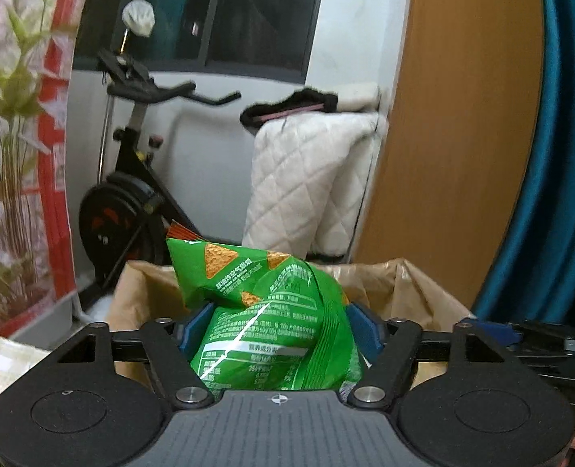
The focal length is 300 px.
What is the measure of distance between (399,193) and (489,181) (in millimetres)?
195

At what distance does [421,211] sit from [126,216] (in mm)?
986

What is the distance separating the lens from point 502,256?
0.526 m

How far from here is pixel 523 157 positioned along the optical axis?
1.507ft

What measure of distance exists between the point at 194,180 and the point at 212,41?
68.3 cm

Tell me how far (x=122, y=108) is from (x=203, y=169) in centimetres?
55.9

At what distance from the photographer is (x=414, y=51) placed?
1.454 feet

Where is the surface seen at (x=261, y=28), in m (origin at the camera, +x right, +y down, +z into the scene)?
(-0.113, -0.918, 1.121)

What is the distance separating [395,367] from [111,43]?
175.6 cm

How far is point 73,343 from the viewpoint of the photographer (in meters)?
0.073

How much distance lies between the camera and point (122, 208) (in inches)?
39.95

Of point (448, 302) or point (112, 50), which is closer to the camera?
point (448, 302)

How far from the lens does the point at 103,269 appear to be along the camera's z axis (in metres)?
1.134

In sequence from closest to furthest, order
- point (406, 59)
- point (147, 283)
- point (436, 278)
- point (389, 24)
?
point (147, 283)
point (406, 59)
point (436, 278)
point (389, 24)

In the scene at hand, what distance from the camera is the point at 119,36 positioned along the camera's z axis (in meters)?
1.120

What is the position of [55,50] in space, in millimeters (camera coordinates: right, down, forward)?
(-648, -517, 534)

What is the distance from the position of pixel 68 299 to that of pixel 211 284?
1098mm

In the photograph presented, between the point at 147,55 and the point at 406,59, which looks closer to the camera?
the point at 406,59

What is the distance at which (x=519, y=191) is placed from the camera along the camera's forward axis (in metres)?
0.486

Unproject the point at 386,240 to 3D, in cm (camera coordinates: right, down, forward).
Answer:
(19.8, 1.4, 58.2)

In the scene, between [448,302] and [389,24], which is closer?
[448,302]

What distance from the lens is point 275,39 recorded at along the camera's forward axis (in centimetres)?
112.9

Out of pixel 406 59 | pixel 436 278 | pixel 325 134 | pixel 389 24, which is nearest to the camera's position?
pixel 406 59
